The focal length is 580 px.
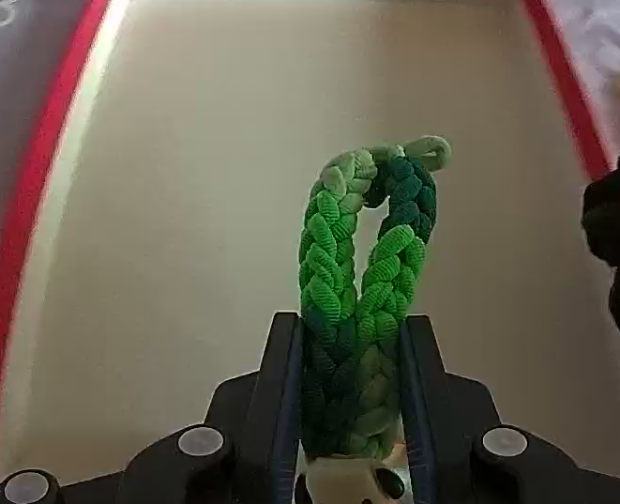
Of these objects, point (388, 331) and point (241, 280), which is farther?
point (241, 280)

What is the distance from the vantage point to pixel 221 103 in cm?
23.5

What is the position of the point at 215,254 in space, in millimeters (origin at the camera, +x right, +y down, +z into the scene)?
(-33, 1, 202)

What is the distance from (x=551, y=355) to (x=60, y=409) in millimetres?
164

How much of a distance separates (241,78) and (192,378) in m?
0.13

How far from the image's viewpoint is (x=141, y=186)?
8.41 inches

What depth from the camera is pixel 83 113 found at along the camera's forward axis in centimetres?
22.5

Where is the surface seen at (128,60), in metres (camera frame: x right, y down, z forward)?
(-0.084, -0.085, 0.244)

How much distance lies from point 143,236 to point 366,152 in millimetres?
99

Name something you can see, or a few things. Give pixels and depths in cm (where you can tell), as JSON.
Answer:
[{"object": "green braided band", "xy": [368, 264]}, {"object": "red box", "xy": [39, 170], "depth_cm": 19.2}]

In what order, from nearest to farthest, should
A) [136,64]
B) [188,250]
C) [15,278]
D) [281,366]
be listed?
[281,366]
[15,278]
[188,250]
[136,64]

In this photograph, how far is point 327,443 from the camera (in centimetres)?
11.5

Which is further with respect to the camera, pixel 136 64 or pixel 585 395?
pixel 136 64

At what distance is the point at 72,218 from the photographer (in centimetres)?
20.5

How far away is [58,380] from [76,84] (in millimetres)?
118

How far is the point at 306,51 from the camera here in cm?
25.1

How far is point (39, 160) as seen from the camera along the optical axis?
0.19 m

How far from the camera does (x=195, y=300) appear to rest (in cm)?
19.3
